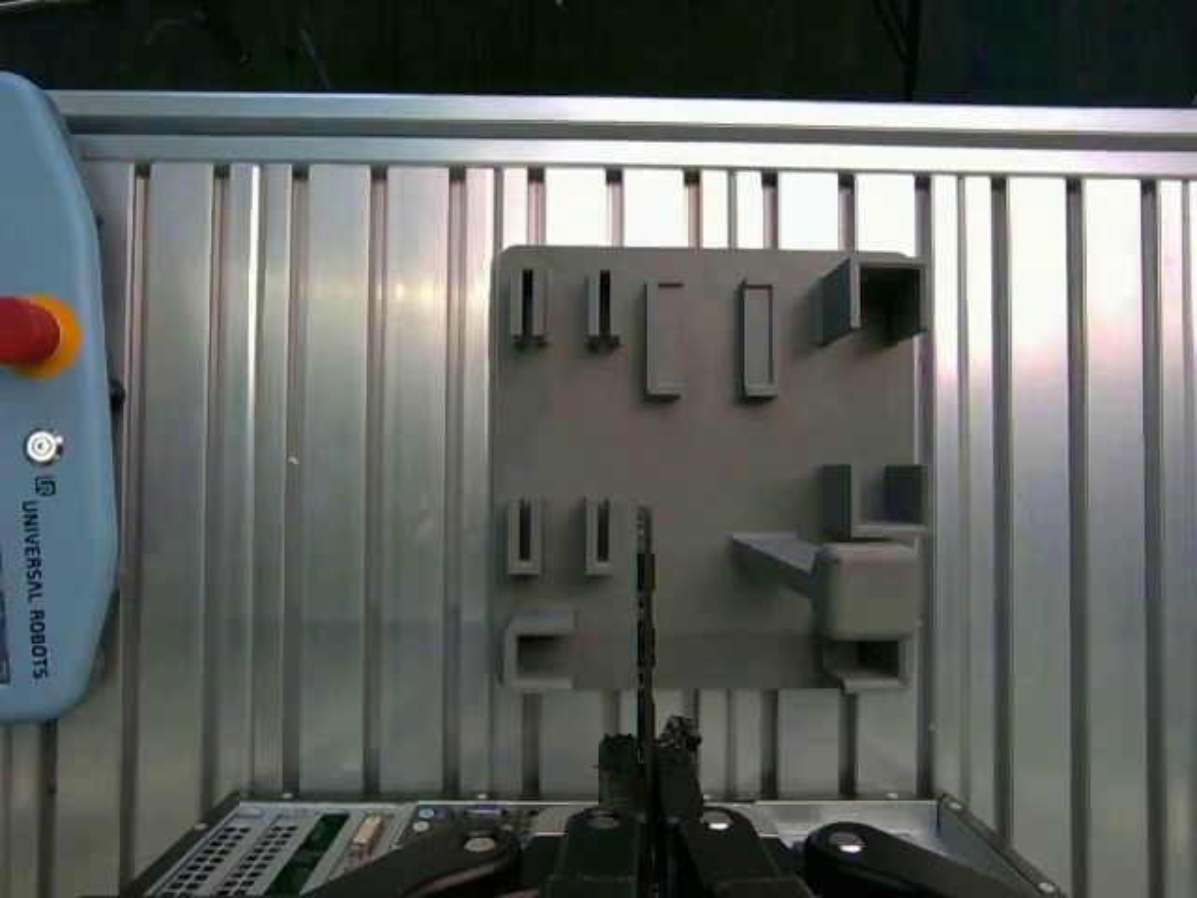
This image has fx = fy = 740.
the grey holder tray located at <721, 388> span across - 0.200 meters
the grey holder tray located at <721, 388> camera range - 0.364 meters
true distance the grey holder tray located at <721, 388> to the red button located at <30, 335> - 0.305 meters
